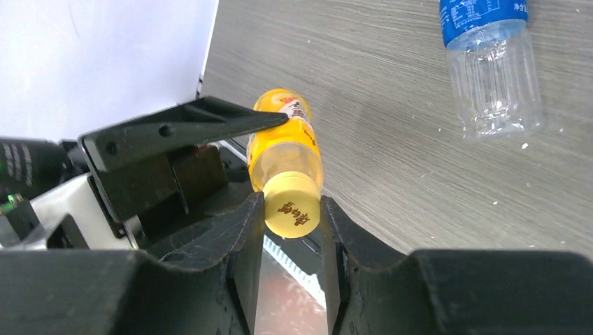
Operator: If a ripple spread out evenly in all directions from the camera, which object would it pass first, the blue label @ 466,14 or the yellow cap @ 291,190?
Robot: the yellow cap
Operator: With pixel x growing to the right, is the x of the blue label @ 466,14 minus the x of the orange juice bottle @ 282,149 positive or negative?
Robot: positive
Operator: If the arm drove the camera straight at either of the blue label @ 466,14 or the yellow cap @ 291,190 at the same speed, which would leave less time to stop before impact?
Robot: the yellow cap
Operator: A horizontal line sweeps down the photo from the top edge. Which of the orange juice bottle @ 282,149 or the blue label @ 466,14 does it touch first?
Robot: the blue label
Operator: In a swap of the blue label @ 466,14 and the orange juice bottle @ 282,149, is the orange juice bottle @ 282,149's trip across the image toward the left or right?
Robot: right
